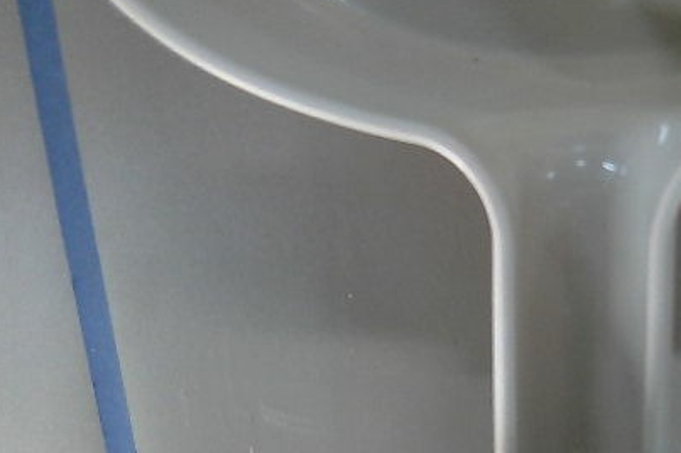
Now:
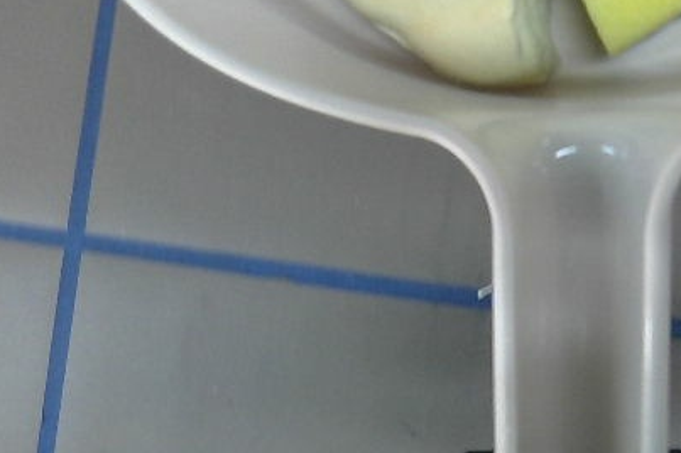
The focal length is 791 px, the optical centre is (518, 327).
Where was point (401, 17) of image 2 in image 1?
out of view
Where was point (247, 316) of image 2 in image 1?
out of view
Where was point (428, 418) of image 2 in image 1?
out of view
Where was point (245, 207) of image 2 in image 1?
out of view
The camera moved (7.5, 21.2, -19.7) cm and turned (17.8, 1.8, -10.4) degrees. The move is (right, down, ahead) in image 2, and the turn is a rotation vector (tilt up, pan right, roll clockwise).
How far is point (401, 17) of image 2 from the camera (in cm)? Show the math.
In image 1: out of view, so can't triangulate
Depth by eye ≈ 18.6 cm
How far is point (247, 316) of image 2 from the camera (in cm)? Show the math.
In image 1: out of view, so can't triangulate
Depth by eye ≈ 39.8 cm
